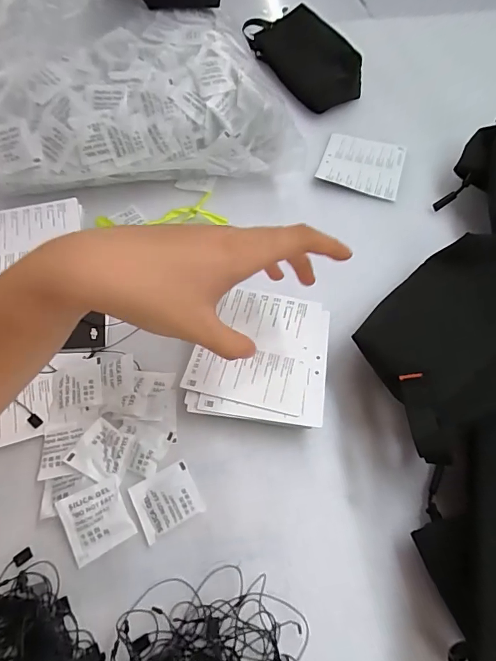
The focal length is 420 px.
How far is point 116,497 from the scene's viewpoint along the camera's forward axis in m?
0.280

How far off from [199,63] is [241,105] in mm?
61

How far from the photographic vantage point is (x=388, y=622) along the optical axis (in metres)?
0.250

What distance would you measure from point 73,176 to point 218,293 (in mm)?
286

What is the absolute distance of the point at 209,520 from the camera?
28.2 centimetres

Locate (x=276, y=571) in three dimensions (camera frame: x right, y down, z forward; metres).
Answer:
(0.018, 0.156, 0.268)

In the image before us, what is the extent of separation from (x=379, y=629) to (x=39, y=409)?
0.276 meters

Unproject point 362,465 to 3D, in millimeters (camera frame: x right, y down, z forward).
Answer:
(84, 98, 302)

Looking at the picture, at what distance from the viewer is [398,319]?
12.71 inches

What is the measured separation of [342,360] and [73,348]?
224 mm

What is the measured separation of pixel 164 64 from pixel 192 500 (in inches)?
16.54

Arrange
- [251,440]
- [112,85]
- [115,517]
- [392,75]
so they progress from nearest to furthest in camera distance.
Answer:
1. [115,517]
2. [251,440]
3. [112,85]
4. [392,75]

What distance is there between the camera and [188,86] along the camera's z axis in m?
0.424

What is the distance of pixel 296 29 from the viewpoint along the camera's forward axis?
2.004 ft

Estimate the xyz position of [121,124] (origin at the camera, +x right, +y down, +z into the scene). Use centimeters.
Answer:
(-12.5, -20.4, 41.0)

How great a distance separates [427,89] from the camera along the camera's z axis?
2.515 ft

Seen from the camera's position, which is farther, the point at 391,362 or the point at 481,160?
the point at 481,160

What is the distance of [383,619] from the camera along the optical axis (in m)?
0.251

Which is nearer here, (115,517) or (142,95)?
(115,517)

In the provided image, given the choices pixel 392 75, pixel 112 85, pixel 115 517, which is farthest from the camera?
pixel 392 75

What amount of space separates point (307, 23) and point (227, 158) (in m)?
0.333

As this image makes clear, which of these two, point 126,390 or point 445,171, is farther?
point 445,171

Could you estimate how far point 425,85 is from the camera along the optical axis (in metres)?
0.763
